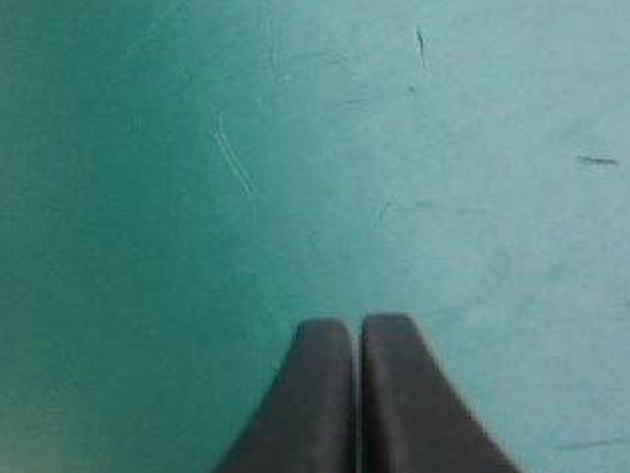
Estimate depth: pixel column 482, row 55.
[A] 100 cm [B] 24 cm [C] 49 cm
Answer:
B
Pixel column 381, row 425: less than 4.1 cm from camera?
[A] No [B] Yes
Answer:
A
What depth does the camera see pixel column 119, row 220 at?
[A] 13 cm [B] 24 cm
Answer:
B
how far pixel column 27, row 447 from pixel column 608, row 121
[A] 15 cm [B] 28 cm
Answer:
A
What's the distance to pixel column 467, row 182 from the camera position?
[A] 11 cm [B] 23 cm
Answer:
B
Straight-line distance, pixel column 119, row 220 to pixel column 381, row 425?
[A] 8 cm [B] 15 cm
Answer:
B
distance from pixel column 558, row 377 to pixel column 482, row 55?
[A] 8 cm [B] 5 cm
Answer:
A
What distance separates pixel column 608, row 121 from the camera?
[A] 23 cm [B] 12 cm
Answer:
A
